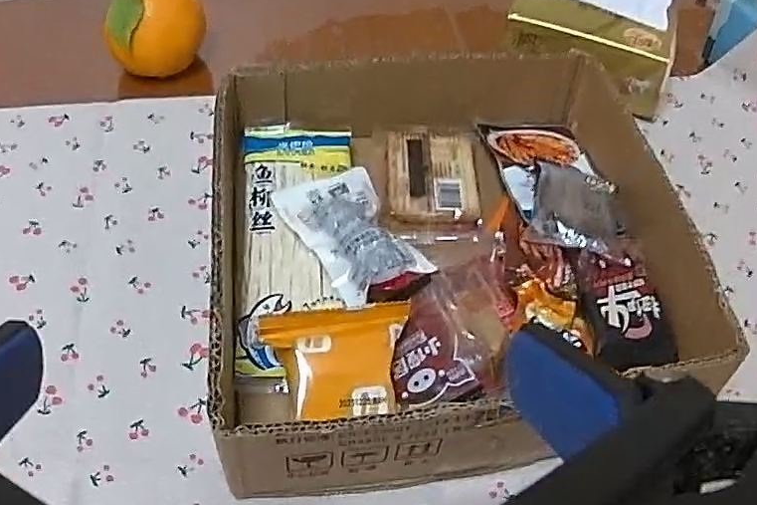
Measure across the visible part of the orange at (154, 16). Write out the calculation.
True size ≈ 7.6 cm
Opposite edges: (110, 4), (205, 30)
Size in the image = sqrt((205 - 110)^2 + (30 - 4)^2) = 98 px
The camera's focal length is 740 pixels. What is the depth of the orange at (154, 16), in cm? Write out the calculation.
Depth = focal length * true size / size in the image = 740 * 7.6 / 98 = 57.4 cm
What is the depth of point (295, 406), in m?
0.32
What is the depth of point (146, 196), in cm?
48.7
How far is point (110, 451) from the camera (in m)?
0.35
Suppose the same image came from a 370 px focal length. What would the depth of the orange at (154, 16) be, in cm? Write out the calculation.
Depth = focal length * true size / size in the image = 370 * 7.6 / 98 = 28.7 cm
